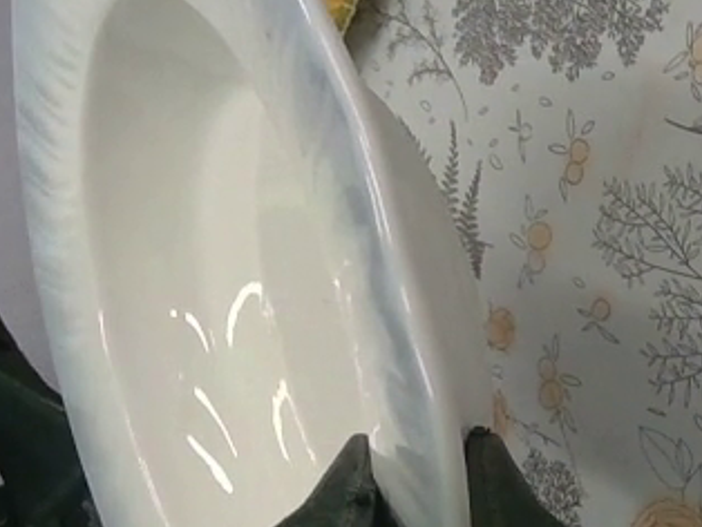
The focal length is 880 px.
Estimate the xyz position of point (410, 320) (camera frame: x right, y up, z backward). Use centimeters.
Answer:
(0.7, -0.7, -10.8)

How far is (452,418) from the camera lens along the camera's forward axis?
0.357ft

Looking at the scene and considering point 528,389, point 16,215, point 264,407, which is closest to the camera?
point 264,407

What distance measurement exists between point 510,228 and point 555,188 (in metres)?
0.029

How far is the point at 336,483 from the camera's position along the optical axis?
0.115 metres

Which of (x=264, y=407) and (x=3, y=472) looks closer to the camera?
(x=264, y=407)

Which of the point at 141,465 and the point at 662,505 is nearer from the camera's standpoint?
the point at 141,465

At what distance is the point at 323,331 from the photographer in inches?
7.92

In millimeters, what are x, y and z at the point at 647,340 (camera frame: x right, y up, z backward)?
(100, -26, -287)

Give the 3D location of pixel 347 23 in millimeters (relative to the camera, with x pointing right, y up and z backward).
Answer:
(-1, 113, -430)

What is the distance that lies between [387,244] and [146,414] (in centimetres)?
15.9

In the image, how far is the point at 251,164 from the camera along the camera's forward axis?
0.212 m

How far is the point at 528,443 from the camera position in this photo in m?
0.339

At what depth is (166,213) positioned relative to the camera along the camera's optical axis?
0.779ft

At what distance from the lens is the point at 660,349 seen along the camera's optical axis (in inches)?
11.10

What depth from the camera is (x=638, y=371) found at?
290mm

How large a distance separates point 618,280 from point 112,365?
0.168 metres

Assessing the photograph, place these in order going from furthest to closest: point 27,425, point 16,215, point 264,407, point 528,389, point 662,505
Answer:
point 16,215 → point 528,389 → point 27,425 → point 662,505 → point 264,407

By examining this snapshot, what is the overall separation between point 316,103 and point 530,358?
0.239m

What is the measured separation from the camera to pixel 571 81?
0.323 meters

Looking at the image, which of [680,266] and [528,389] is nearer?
[680,266]

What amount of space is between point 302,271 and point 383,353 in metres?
0.093

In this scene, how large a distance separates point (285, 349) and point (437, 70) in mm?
215
